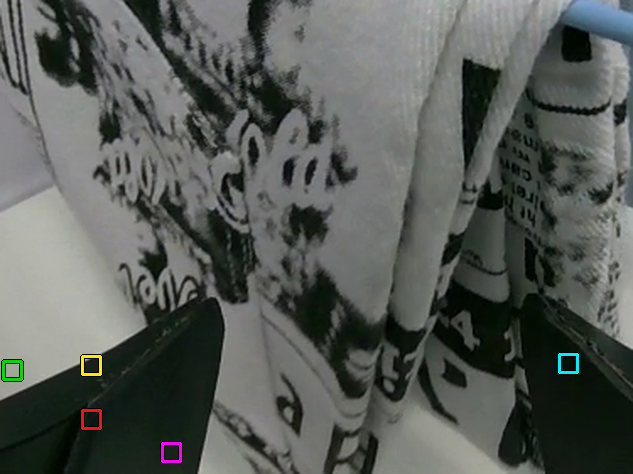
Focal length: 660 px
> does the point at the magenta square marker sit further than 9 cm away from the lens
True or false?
True.
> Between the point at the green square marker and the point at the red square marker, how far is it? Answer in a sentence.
I get 45.9 cm.
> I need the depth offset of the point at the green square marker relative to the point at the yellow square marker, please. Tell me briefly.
by 39.1 cm
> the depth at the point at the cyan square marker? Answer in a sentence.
It's about 11.1 cm away.
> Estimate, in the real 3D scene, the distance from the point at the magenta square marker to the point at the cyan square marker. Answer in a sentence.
My estimate is 7.0 cm.
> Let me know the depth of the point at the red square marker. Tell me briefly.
About 8.6 cm.
